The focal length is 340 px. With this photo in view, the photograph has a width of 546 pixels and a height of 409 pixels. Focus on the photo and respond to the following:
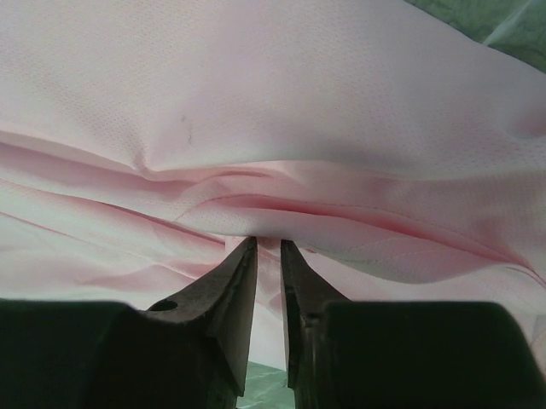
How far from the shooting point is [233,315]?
8.3 centimetres

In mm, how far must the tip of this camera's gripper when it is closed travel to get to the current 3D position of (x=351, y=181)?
46

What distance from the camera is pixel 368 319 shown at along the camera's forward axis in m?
0.03

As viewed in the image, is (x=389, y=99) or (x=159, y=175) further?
(x=159, y=175)

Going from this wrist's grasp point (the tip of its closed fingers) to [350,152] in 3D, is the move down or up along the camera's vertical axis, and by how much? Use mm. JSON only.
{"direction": "up", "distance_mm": 37}

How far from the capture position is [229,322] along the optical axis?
0.08 m

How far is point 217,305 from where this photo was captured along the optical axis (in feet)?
0.25

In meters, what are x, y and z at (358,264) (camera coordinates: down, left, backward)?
(0.025, -0.032, -0.136)

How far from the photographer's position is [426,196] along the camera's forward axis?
0.14 meters

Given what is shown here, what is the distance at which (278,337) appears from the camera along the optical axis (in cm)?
21.0

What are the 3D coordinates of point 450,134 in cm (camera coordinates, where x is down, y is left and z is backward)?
(-2.3, -5.6, -11.0)

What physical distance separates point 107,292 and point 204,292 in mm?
148

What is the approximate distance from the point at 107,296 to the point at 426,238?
18.2cm

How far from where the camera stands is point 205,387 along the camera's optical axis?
6.5cm

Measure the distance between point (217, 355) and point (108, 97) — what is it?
0.372 ft

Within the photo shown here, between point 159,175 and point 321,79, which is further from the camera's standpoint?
point 159,175

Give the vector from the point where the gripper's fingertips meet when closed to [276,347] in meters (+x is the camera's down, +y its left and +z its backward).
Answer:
(0.075, -0.003, -0.067)

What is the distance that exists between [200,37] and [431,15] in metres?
0.07

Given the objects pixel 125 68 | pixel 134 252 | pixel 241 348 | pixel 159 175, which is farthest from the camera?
pixel 134 252

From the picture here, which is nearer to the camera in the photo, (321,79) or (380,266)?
(321,79)

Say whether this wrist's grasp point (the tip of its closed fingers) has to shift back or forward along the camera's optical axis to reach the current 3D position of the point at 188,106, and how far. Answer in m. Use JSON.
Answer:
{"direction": "back", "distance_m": 0.023}

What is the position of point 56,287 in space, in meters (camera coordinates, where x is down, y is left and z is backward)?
(0.054, 0.142, -0.210)

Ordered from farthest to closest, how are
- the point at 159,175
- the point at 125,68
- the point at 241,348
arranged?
the point at 159,175
the point at 125,68
the point at 241,348

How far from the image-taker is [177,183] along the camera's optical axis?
15.1cm

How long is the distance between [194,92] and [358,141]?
0.06 meters

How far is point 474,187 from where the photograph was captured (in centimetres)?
13.2

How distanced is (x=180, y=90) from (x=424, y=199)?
0.351 ft
